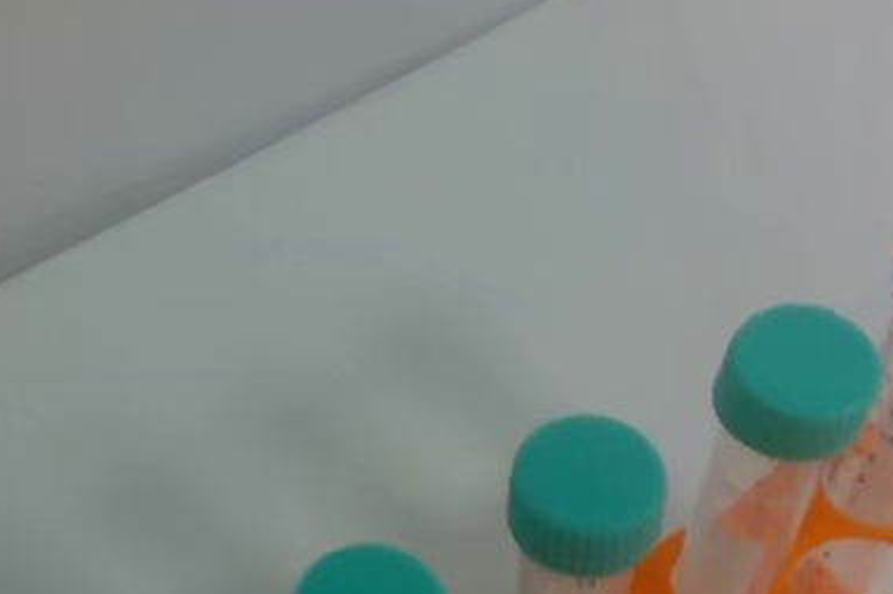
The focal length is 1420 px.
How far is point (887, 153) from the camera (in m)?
0.42
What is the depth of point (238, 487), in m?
0.36
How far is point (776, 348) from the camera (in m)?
0.21
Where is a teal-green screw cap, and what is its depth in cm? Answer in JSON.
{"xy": [591, 475], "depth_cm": 19.8}
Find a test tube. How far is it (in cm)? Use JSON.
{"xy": [800, 374], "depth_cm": 20.5}
